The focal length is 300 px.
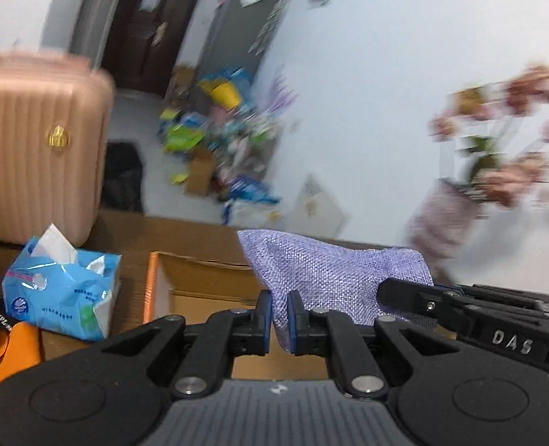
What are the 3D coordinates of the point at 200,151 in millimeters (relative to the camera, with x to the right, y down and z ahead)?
(-555, -535, 2171)

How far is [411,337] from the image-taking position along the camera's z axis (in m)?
0.083

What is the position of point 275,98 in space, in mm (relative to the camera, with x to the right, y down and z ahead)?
(4, -927, 2127)

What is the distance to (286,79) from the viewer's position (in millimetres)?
2016

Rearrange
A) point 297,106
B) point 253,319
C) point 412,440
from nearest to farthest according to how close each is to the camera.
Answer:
point 412,440 < point 253,319 < point 297,106

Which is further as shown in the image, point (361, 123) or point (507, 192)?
point (361, 123)

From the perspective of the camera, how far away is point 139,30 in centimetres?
328.6

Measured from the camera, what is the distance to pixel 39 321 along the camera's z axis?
0.788ft

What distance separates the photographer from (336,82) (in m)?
1.443

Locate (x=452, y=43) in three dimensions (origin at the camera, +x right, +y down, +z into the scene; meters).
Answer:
(0.622, -0.633, 0.786)

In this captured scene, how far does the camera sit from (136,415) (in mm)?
45

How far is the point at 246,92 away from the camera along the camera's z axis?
2.227 meters

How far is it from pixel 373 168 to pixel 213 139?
65.03 inches

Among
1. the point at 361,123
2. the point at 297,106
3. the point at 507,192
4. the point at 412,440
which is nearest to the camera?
the point at 412,440

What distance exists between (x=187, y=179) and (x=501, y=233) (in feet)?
6.134

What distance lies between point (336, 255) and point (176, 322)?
0.385ft

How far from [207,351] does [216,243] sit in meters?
0.451

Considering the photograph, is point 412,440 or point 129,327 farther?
point 129,327

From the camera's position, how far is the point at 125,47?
3.357 m

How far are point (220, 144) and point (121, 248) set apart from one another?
1.970 meters

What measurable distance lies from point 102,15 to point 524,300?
173.89 inches

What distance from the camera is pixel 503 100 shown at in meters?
0.345
